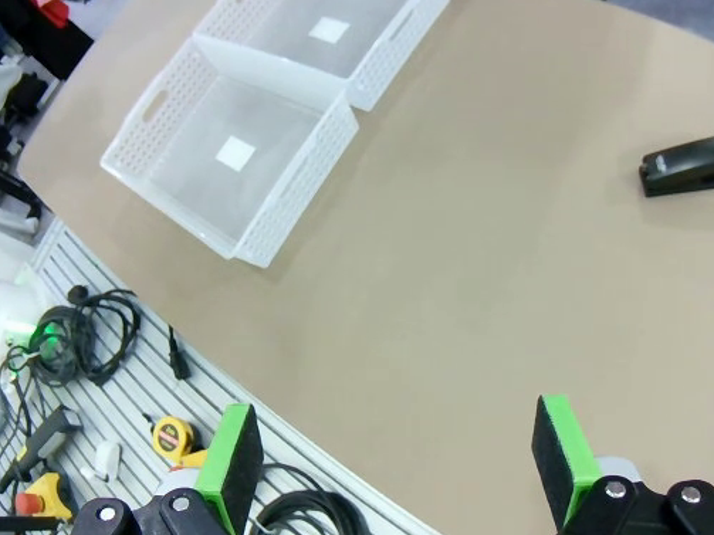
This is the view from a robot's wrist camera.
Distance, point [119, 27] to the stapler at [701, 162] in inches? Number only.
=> 39.0
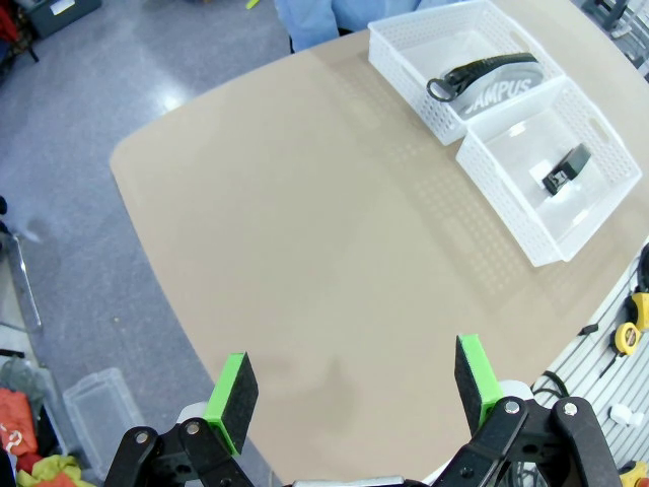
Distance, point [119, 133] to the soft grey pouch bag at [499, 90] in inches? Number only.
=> 63.9
